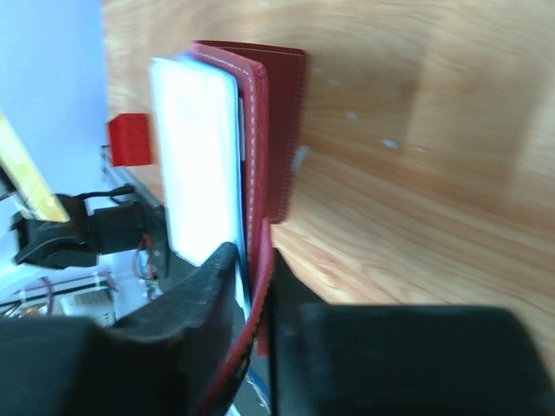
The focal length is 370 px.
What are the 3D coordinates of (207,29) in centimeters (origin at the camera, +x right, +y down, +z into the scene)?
(-5.6, -14.3, 29.4)

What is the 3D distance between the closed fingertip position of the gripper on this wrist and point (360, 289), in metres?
0.073

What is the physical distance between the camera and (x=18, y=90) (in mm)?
619

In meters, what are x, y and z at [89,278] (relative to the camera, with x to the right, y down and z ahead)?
(-0.431, 0.162, 0.835)

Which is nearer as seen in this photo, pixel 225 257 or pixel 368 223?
pixel 225 257

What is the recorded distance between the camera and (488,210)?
0.134m

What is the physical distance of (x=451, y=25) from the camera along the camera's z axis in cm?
13.5

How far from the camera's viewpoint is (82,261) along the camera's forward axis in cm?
45.3

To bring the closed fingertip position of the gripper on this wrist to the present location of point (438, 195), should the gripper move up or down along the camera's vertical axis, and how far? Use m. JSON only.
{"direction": "up", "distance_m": 0.022}

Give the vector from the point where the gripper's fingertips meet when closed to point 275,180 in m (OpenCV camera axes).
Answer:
(0.010, -0.033, 0.071)

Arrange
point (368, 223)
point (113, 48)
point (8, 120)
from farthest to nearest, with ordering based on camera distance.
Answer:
point (8, 120) → point (113, 48) → point (368, 223)

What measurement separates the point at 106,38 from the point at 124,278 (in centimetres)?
43.6

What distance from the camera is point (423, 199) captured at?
15.5cm

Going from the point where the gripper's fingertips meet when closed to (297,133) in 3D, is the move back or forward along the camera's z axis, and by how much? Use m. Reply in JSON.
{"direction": "forward", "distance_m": 0.067}

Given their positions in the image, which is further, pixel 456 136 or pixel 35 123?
pixel 35 123

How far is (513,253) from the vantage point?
0.423ft

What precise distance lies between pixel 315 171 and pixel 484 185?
9.2 cm

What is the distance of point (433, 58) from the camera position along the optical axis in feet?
0.469

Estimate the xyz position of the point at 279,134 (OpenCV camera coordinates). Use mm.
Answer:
(1, -41, 209)

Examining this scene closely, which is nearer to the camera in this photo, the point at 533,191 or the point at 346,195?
the point at 533,191

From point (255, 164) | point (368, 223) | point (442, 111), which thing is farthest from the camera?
point (368, 223)

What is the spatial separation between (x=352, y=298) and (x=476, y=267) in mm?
71

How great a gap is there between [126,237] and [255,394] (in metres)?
0.277

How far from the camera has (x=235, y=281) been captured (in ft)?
0.423

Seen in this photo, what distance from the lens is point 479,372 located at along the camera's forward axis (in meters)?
0.032

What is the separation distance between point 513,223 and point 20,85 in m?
0.748

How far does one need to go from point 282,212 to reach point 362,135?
7.7 cm
